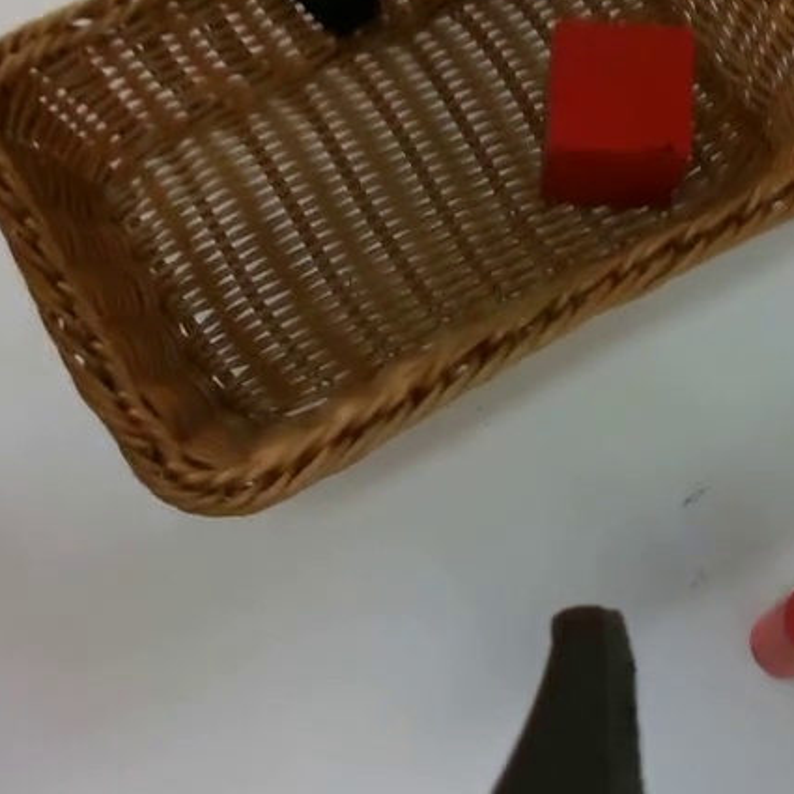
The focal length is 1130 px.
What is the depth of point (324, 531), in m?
0.495
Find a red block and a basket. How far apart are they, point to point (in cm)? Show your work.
Red block: pixel (621, 79), depth ≈ 48.0 cm
Basket: pixel (284, 238), depth ≈ 52.6 cm
Difference in the image plane ≈ 16.2 cm
Depth difference = 52.6 - 48.0 = 4.6 cm
Straight-line distance = √(difference in the image plane² + depth difference²) = √(16.2² + 4.6²) = 16.8 cm
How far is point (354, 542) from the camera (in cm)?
49.3
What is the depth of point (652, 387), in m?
0.528
